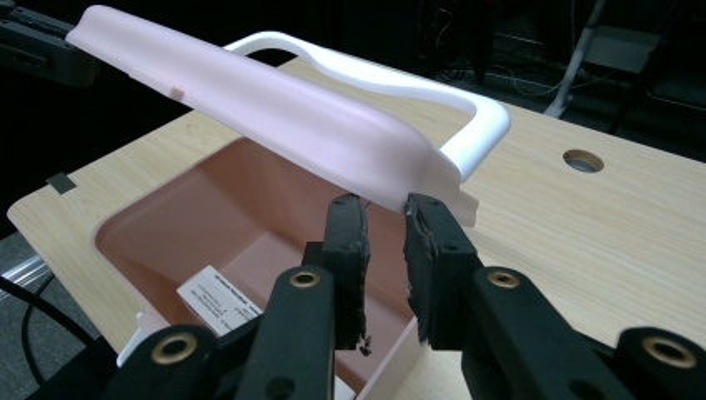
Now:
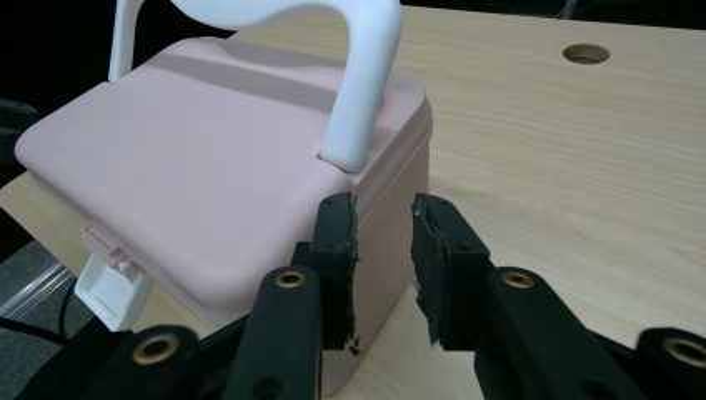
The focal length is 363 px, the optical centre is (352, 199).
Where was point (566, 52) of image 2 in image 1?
[566, 154]
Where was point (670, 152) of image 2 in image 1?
[648, 274]
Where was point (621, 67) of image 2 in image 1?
[613, 180]
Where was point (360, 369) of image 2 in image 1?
out of view
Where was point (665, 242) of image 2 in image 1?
hidden
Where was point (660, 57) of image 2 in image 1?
[646, 177]
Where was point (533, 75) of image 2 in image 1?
[536, 174]
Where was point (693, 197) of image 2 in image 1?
[665, 322]
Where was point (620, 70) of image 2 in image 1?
[611, 183]
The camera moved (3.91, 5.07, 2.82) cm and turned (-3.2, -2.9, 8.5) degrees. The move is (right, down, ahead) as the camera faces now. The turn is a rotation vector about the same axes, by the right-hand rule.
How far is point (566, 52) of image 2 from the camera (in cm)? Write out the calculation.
Same point in image 1: (566, 154)
Lens distortion: small
With the camera's turn undone = (566, 154) rotated by (3.2, 2.9, -8.5) degrees = (583, 98)
Parallax in y = 98 - 52 = 46 px
Pixels from centre = 98 - 199 = -101 px
Depth = (focal length · move down - pixels from centre · move ahead) / parallax = (363 · 5.07 - (-101) · 2.82) / 46 = (1840.41 - (-284.82)) / 46 = 2125.23 / 46 = 46.2 cm
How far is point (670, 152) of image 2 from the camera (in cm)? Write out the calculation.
Same point in image 1: (648, 274)
Lens distortion: small
With the camera's turn undone = (648, 274) rotated by (3.2, 2.9, -8.5) degrees = (685, 209)
Parallax in y = 209 - 152 = 57 px
Pixels from centre = 209 - 199 = 10 px
Depth = (focal length · move down - pixels from centre · move ahead) / parallax = (363 · 5.07 - 10 · 2.82) / 57 = (1840.41 - 28.2) / 57 = 1812.21 / 57 = 31.8 cm
